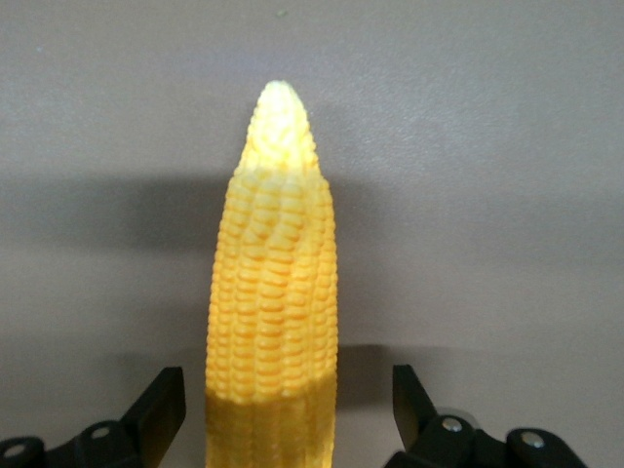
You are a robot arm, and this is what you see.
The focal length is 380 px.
Which is the more distant of point (x=81, y=68) and the corn at (x=275, y=303)? point (x=81, y=68)
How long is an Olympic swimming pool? 50 metres
Guess how far point (x=392, y=91) is from the lens. 144 mm
between point (x=411, y=344) and point (x=216, y=315) which is further from camera point (x=411, y=344)
How far is point (x=158, y=141) from me, looking through this camera? 147 mm
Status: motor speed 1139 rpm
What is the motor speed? 1139 rpm
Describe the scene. A yellow ear of corn points upward in the middle of the view, against a plain grey surface. Black gripper fingers reach in from the lower left and lower right. Soft shadows fall across the surface behind.
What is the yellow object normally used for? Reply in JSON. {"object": "corn", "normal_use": "eating as food"}
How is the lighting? It is uneven, with a bright tip at the top and shadow across the bottom.
